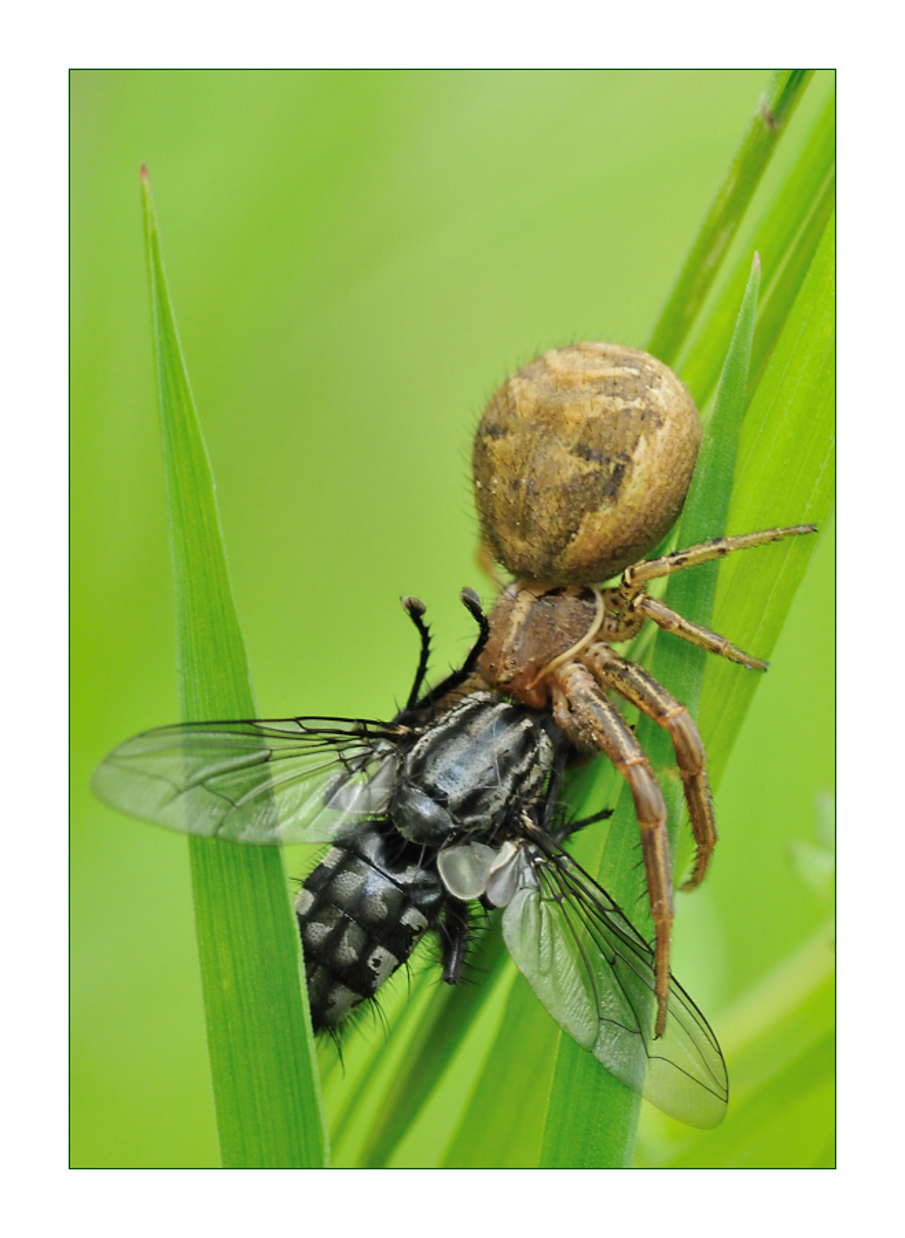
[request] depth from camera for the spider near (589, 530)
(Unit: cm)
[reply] I'd estimate 3.1 cm.
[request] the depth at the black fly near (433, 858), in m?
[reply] Estimated at 0.030 m.
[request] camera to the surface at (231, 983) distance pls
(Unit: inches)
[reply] 1.0 in from the camera.
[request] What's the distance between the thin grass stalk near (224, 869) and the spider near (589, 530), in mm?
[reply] Around 12 mm.
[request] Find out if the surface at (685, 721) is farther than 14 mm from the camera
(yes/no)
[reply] Yes
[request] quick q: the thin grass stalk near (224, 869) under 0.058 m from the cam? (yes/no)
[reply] Yes
